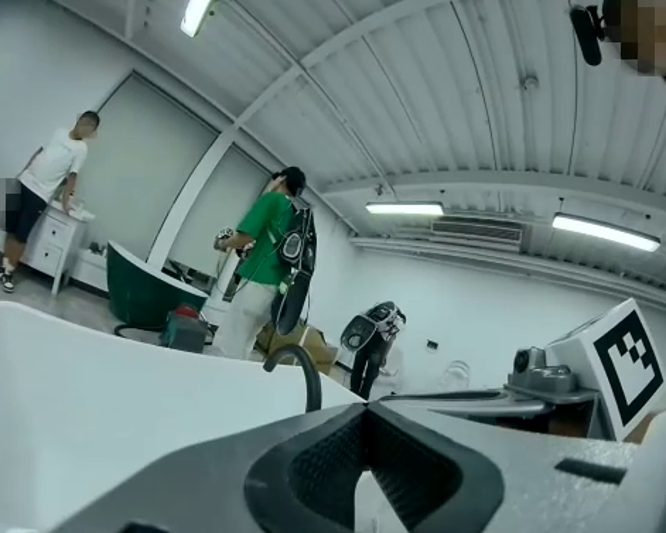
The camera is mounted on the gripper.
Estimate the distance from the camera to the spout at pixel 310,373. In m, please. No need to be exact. 0.3 metres.
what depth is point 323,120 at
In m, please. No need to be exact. 2.4 metres.
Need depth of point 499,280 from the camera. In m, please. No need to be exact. 2.7 metres.
